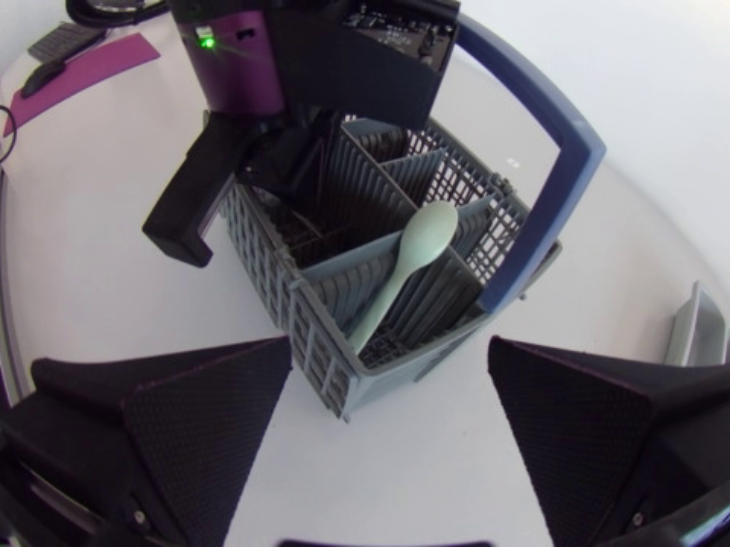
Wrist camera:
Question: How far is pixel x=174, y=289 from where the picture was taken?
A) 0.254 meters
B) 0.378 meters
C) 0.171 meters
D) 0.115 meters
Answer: A

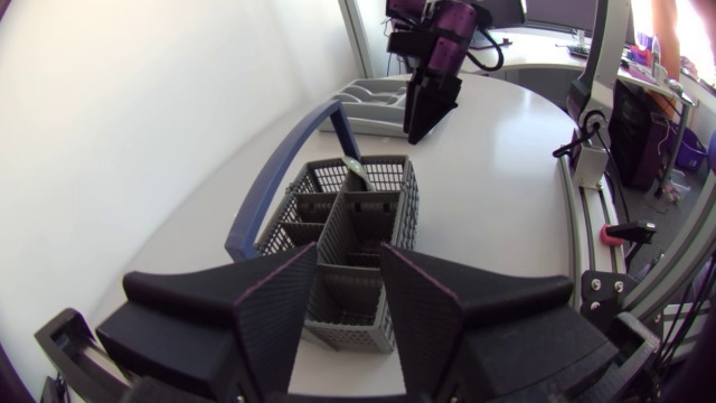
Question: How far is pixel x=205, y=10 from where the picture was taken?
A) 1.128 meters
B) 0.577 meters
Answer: B

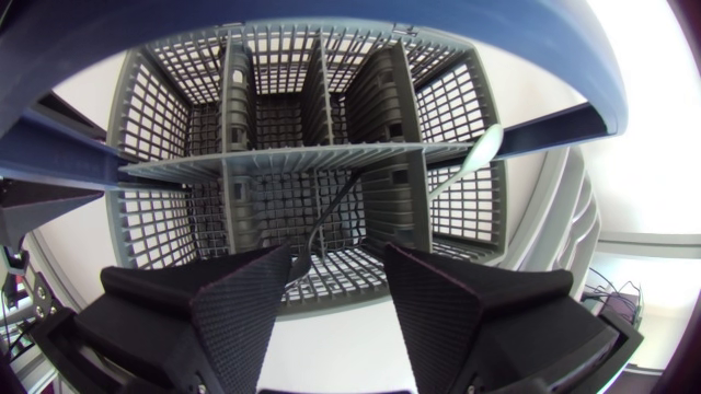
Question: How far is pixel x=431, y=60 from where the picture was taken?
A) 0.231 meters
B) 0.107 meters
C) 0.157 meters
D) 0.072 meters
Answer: C

